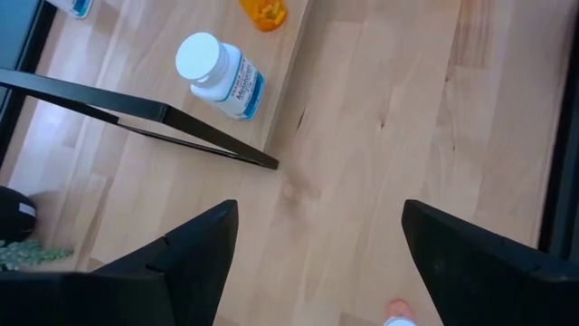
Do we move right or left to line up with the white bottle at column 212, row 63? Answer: left
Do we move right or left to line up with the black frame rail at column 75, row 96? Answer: left
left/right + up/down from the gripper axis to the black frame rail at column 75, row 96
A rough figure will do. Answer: 15 centimetres to the left; 3 centimetres up
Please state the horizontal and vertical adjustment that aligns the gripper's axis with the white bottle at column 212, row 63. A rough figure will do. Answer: 7 centimetres to the left; 5 centimetres up
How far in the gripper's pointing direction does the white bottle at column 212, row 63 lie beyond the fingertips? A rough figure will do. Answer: 14 centimetres
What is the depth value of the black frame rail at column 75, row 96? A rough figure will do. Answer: 18 centimetres
